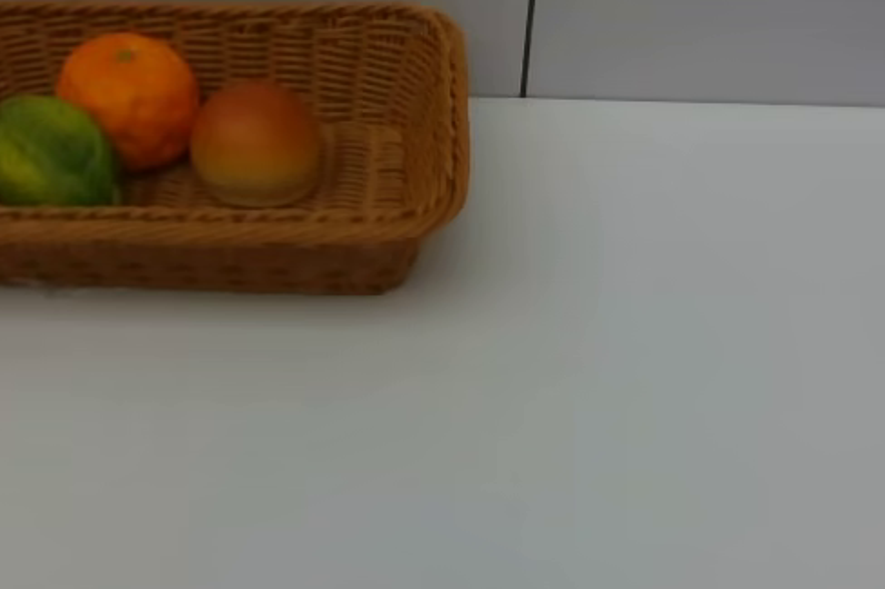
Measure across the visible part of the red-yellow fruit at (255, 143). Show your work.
Real span: about 6.7 cm
Edges: (191, 143), (321, 143)
Span in the image = 321 - 191 = 130 px
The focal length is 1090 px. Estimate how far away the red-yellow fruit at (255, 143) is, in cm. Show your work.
Distance = focal length * real span / span in the image = 1090 * 6.7 / 130 = 56.2 cm
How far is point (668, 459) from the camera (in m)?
0.481
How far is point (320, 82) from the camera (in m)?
0.621
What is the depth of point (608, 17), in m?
0.623
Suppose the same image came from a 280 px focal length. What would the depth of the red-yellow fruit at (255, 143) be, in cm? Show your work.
Distance = focal length * real span / span in the image = 280 * 6.7 / 130 = 14.4 cm
